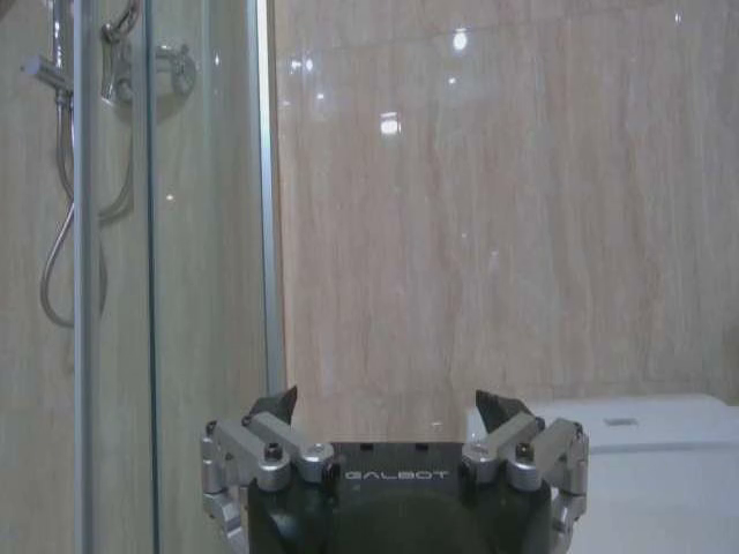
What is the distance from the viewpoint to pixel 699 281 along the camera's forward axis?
726 millimetres

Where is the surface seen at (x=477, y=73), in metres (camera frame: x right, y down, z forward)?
(0.235, -0.358, 0.824)

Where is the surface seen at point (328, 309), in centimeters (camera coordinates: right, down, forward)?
(-9.7, 3.8, 82.4)

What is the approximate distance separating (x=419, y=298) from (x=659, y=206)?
0.507 meters

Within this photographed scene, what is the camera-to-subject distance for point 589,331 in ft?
2.453

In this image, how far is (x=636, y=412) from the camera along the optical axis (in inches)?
21.26

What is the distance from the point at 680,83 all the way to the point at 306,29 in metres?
0.825

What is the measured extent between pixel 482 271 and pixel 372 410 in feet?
1.048

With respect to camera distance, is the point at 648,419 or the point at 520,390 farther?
the point at 520,390

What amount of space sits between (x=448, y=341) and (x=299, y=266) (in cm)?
35.1

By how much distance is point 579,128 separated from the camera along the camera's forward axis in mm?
781

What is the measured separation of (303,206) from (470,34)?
47.7cm

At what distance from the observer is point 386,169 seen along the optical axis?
2.739ft

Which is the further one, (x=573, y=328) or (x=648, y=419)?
(x=573, y=328)

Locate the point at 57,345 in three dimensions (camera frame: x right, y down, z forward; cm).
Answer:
(-69.2, 9.6, 81.5)

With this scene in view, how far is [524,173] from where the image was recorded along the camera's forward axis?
2.588 feet

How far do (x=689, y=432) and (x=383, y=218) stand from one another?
22.84 inches

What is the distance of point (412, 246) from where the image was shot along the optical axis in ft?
2.658

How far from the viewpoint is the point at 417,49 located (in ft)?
2.777

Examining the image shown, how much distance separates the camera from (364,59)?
864 millimetres

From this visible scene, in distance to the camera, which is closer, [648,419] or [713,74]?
[648,419]
